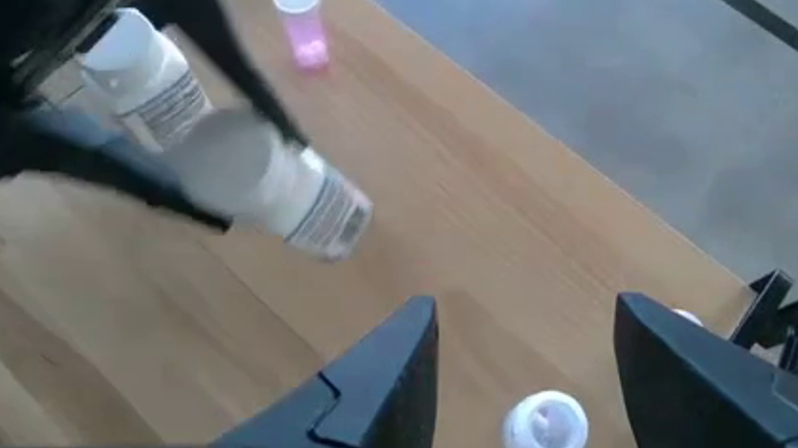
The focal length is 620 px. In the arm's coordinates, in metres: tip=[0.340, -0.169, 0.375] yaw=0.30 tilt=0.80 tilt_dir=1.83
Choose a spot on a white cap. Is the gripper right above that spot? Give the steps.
White cap: at (544, 428)
Spot straight below the gripper: (476, 443)
Offset right in the image: about 0.026 m
Offset up in the image: about 0.000 m
Image right, in the arm's axes = (cos(yaw), sin(yaw)) = (cos(0.30), sin(0.30)) = (0.955, 0.296)
Image up, in the arm's axes = (-sin(yaw), cos(yaw)) = (-0.296, 0.955)
Move = offset right * image right + offset up * image up = 0.026 * (0.955, 0.296) + 0.000 * (-0.296, 0.955) = (0.025, 0.008) m
Goal = tip + move = (0.340, -0.169) + (0.025, 0.008) = (0.365, -0.161) m
Distance to move = sqrt(0.025^2 + 0.008^2) = 0.026 m
Lined up (within 0.02 m)? 0.026 >= 0.02, so no
